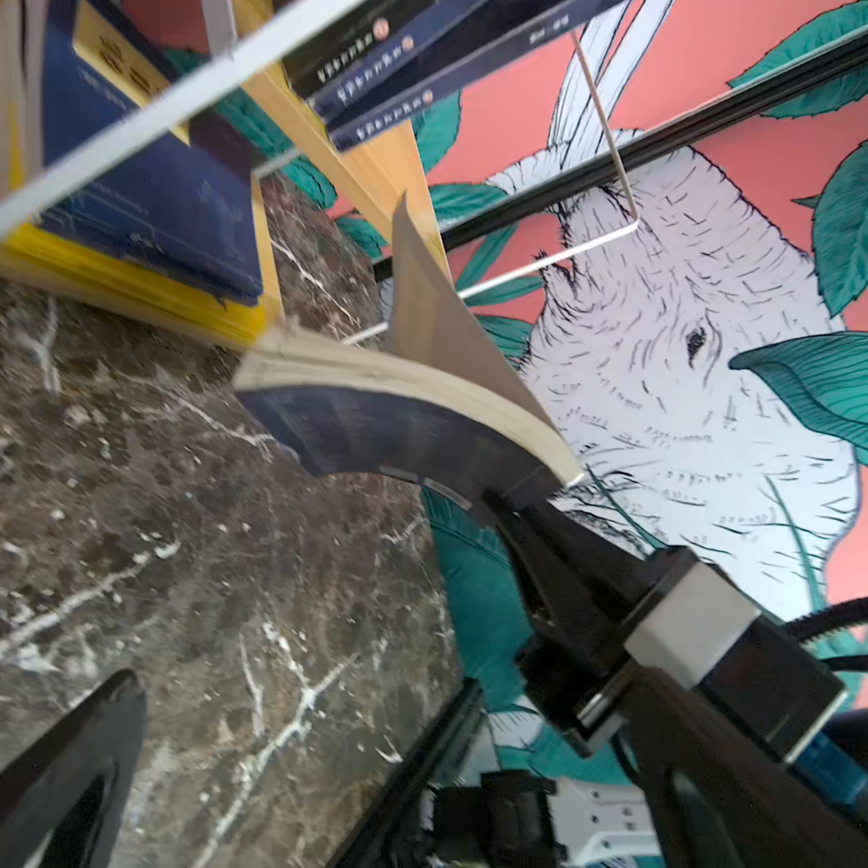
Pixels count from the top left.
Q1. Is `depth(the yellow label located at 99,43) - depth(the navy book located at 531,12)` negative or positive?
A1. Positive

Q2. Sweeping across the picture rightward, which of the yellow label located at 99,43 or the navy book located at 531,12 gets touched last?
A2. The navy book

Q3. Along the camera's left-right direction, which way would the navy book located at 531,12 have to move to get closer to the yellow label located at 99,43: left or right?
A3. Left

